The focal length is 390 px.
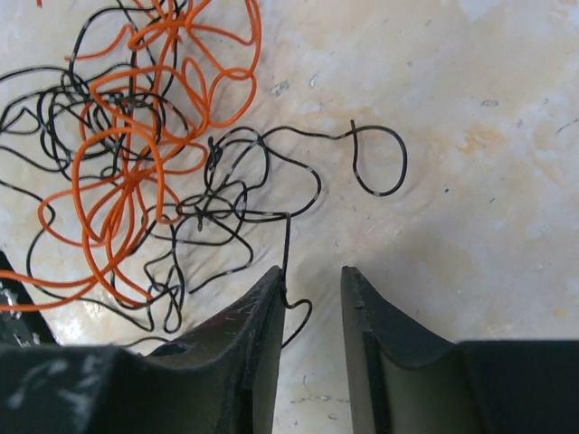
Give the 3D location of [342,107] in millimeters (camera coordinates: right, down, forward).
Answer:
(22, -46, 161)

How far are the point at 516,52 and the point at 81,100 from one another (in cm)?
20.0

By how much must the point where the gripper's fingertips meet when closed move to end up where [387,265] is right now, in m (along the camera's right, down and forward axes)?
(0.029, -0.002, 0.003)

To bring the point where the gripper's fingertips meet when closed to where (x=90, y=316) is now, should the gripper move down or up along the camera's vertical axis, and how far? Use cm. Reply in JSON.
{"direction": "down", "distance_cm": 2.7}

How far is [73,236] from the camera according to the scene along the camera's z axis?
0.204m

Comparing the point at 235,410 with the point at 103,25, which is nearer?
the point at 235,410

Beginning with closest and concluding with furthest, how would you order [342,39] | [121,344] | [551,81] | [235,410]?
1. [235,410]
2. [551,81]
3. [342,39]
4. [121,344]

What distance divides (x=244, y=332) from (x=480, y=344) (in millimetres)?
59

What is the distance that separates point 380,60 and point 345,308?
10.0 centimetres

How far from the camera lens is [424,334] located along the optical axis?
0.080 m

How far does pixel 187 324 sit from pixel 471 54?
164mm

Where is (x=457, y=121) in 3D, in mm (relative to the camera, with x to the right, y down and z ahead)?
(65, -37, 146)

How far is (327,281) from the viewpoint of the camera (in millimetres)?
159

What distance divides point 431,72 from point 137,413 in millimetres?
151

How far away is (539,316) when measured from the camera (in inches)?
5.21

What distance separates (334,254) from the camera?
15.9 cm

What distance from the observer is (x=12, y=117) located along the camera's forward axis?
222mm

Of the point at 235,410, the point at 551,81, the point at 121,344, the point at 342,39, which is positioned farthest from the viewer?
the point at 121,344

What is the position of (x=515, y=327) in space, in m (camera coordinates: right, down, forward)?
(0.082, 0.040, 0.135)

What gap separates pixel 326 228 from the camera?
6.32 inches

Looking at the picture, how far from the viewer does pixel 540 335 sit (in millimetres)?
132

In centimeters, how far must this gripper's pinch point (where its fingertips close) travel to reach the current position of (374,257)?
2.5

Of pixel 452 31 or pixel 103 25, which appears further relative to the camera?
pixel 103 25

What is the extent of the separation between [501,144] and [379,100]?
50 mm

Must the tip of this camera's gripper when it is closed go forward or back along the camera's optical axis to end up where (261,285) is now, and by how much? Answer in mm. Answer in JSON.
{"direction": "back", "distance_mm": 27}

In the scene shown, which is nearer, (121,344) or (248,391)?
(248,391)

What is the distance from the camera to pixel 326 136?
0.163 meters
